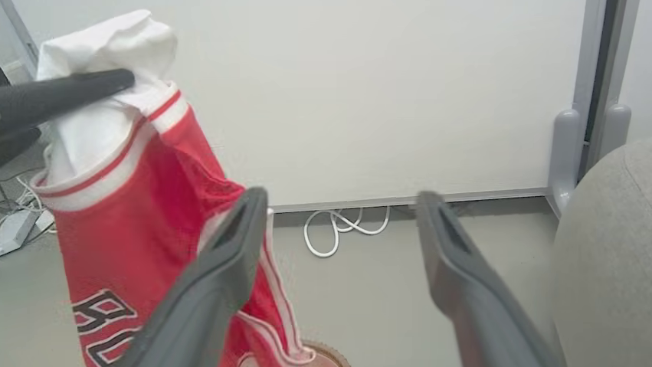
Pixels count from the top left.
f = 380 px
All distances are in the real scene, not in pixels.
The Euclidean distance from pixel (x=623, y=79) to pixel (x=2, y=188) measures 193.9 cm.
From the viewpoint, pixel (x=2, y=188) is farther than pixel (x=434, y=141) by approximately 75.6 cm.
From the viewpoint of this photo, pixel (x=81, y=56) is 18.0 cm away.
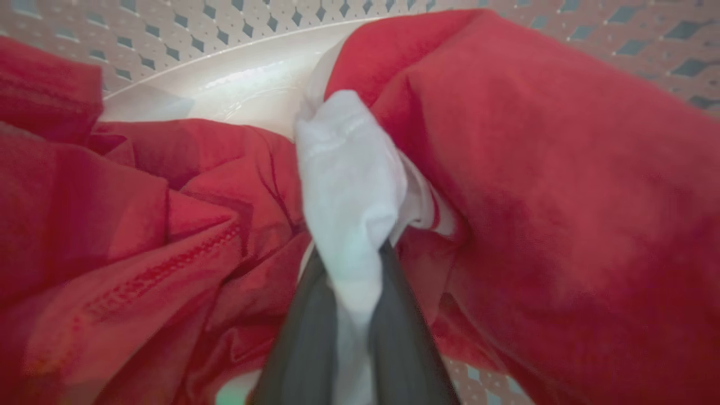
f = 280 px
The Euclidean distance from pixel (x=264, y=94) to pixel (x=255, y=88) measures 0.6 cm.
From the viewpoint, pixel (x=255, y=88) is farther than pixel (x=126, y=70) by approximately 3.9 cm.
From the viewpoint of this photo, pixel (x=144, y=52) is 11.4 cm away.
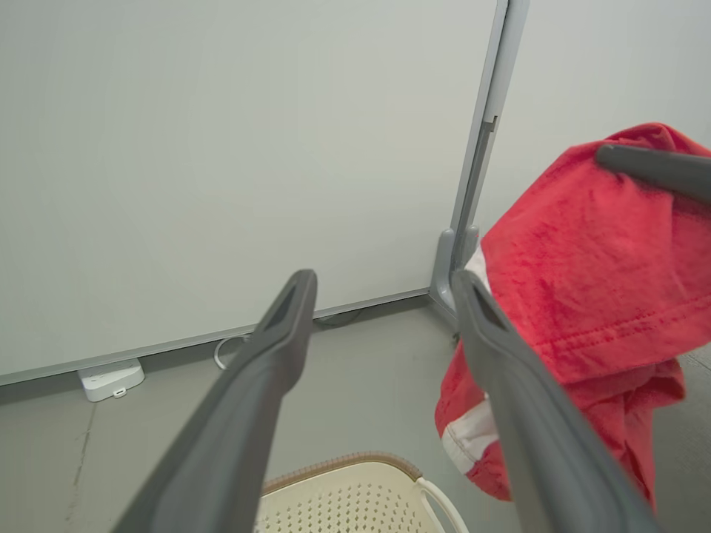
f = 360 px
The Euclidean distance from pixel (x=146, y=451) to pixel (x=561, y=141) measures 105.6 cm.
From the viewpoint, pixel (x=252, y=299) is farther than pixel (x=216, y=65) by approximately 21.7 cm.
From the viewpoint of this photo, pixel (x=146, y=451) is 60.6 cm away.
